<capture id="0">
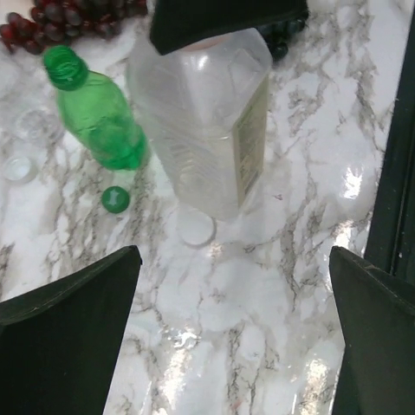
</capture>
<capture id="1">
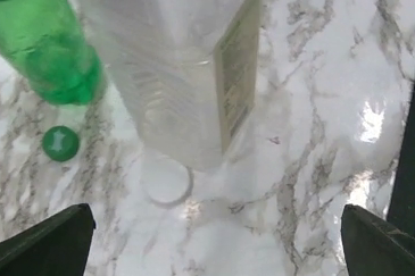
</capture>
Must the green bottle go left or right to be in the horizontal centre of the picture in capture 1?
right
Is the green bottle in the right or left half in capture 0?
left
